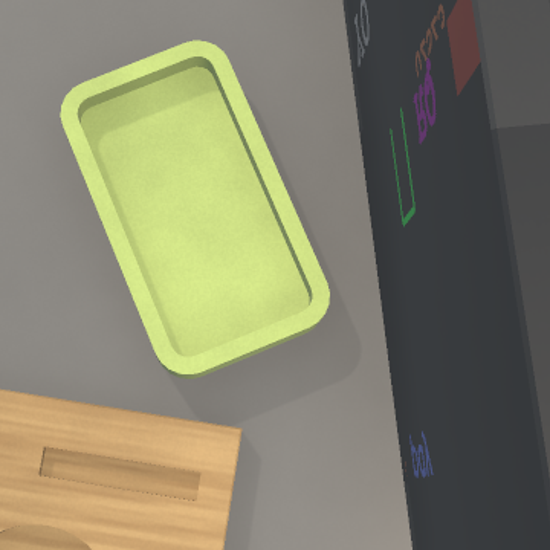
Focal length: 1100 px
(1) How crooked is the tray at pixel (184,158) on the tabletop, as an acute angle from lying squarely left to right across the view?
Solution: 67 degrees.
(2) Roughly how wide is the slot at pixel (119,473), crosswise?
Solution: 0.8 centimetres.
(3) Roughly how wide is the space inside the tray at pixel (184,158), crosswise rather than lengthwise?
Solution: 4.1 centimetres.
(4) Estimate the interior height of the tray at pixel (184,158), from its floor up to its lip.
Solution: 0.8 centimetres.
